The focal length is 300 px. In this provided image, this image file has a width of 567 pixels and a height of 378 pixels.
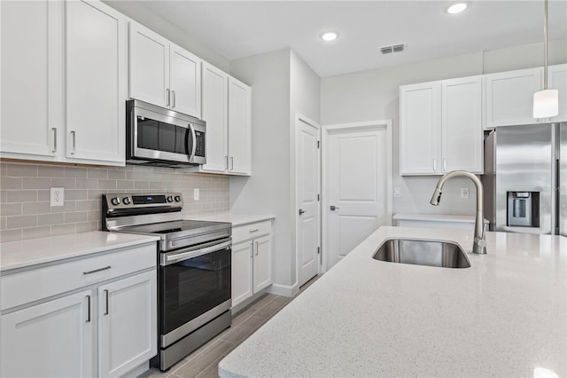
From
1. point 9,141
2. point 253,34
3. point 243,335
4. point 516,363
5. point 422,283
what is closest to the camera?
point 516,363

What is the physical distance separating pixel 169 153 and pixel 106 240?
0.84 meters

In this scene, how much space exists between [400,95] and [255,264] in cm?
256

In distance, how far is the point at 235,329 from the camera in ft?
8.54

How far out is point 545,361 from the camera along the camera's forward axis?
55cm

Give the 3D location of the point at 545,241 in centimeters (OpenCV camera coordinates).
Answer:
(146, 29, 169)

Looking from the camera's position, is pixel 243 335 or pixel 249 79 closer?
pixel 243 335

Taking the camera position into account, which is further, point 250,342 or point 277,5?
point 277,5

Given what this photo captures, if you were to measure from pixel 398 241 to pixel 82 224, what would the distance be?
2104 millimetres

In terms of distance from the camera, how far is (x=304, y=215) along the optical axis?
147 inches

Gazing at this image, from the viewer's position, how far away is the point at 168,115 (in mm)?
2393

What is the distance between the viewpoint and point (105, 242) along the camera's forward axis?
1.75 m

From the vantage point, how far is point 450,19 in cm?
281

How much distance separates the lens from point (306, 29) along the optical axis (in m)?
2.99

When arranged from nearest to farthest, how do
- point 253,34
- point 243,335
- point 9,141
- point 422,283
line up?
1. point 422,283
2. point 9,141
3. point 243,335
4. point 253,34

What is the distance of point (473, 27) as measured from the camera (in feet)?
9.69

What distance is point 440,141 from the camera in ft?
11.1

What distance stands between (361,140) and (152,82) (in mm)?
2757

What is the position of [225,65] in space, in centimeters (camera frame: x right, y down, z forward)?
(-70, -149, 365)

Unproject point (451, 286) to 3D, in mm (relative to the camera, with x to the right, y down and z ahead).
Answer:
(540, 312, 977)

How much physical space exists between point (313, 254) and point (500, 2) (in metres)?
3.19

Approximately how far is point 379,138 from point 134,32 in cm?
303

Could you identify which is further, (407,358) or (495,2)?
(495,2)
